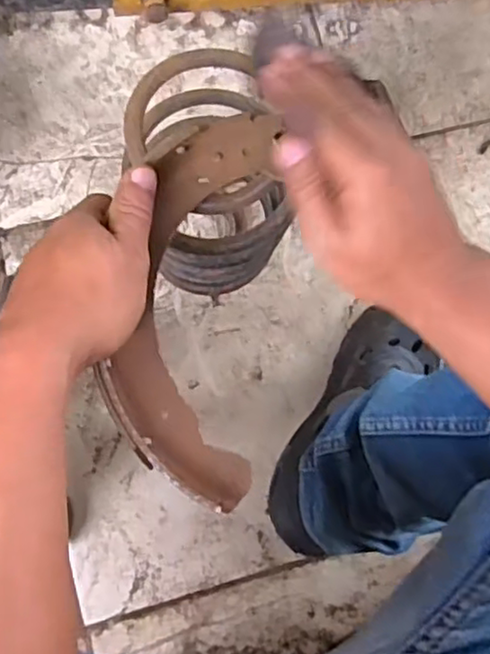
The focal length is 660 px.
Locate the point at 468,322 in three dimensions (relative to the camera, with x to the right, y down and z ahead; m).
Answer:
(0.111, -0.004, 0.338)

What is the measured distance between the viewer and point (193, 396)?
28.04 inches

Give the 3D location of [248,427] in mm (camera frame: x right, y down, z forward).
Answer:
(2, 105, 725)

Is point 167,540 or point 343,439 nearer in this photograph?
point 343,439

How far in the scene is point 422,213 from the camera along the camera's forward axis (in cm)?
33.2

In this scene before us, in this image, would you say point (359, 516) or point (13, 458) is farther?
point (359, 516)

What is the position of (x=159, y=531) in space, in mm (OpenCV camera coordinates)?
(-88, 202, 691)

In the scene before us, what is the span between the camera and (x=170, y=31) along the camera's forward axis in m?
0.71

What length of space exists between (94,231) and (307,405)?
0.44 metres

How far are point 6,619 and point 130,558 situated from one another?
0.45m

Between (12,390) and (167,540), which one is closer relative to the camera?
(12,390)

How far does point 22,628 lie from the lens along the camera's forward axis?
0.26m

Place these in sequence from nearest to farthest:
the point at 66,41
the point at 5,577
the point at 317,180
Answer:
1. the point at 5,577
2. the point at 317,180
3. the point at 66,41

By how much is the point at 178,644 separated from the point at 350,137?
0.56 meters

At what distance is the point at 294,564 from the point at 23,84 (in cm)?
58.1

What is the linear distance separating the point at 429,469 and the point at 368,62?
46.6 centimetres

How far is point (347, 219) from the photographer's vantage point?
33.1cm

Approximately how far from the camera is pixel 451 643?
1.196ft

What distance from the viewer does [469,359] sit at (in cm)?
34.2

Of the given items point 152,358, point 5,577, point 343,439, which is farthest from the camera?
point 343,439

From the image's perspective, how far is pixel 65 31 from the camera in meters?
0.69

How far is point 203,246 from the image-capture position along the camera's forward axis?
0.45 metres

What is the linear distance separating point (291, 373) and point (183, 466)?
0.38 m
